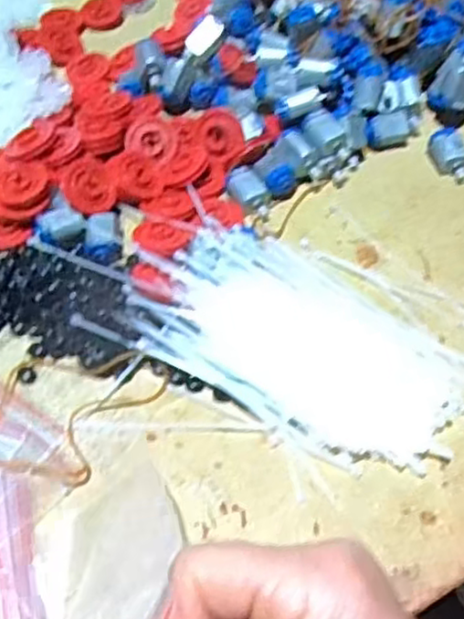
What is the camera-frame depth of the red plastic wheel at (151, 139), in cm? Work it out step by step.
Edge pixels: (124, 139), (179, 139)
Real size across the line of sight: about 3.4 cm
Size in the image = 179 - 124 = 55 px
Focal length: about 700 px
Depth = focal length * real size / size in the image = 700 * 3.4 / 55 = 43.3 cm
